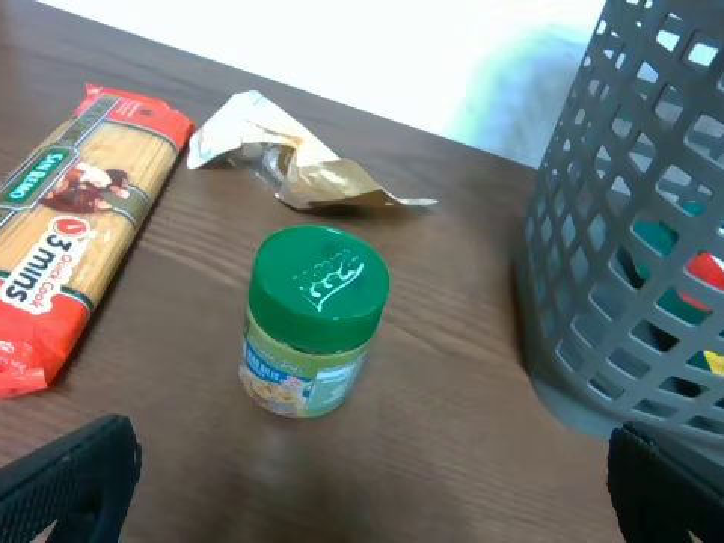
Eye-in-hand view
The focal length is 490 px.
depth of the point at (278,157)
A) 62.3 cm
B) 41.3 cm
B
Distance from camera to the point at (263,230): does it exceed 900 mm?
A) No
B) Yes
A
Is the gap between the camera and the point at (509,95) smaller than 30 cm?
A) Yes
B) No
B
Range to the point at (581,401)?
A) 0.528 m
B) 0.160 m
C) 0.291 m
C
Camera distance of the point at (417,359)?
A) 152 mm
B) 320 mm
B
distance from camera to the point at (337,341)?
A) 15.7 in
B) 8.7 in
B
